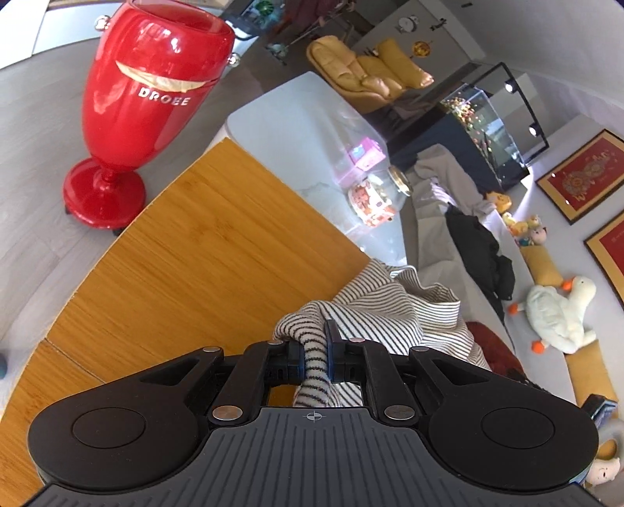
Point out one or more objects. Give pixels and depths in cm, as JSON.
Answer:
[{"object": "wooden table", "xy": [187, 241], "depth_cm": 19.8}, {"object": "tall red vase", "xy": [152, 98], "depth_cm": 36.1}]

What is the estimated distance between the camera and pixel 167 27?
0.30m

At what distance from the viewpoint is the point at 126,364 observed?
12.7cm

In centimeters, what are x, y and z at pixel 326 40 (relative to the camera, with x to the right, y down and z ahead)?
(10.0, -174.5, 186.1)

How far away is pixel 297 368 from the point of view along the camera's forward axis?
0.339 feet

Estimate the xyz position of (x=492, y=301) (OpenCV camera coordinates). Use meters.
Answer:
(0.930, 0.221, 1.310)

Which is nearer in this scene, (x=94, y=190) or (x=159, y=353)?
(x=159, y=353)

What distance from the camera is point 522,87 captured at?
2.64m

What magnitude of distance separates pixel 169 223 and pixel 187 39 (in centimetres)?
36.4

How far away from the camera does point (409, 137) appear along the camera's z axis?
228.2 centimetres

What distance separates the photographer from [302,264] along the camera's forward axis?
27.8 centimetres

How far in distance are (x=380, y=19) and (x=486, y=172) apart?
4.39m

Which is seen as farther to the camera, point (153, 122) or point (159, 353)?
point (153, 122)

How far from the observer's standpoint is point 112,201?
62.0 cm

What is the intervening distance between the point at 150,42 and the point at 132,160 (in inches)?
9.70

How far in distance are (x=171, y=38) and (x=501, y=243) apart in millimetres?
2220

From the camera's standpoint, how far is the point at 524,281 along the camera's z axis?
1.49 meters
